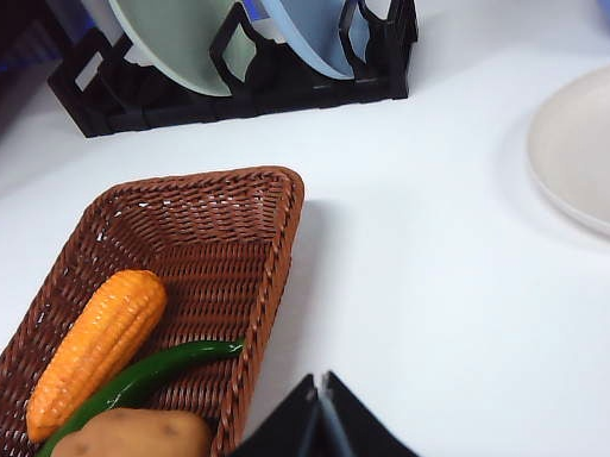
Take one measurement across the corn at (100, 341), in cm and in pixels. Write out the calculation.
Physical size: about 13.6 cm
Edges: (30, 438), (152, 272)
Size in the image = sqrt((152 - 30)^2 + (438 - 272)^2) = 206 px
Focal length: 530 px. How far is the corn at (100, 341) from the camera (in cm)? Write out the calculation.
Distance from the camera = focal length * physical size / size in the image = 530 * 13.6 / 206 = 35.0 cm
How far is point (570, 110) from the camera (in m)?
0.45
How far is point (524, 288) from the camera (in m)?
0.37
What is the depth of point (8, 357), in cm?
37.7
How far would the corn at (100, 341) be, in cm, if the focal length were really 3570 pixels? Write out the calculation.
Distance from the camera = focal length * physical size / size in the image = 3570 * 13.6 / 206 = 235.7 cm
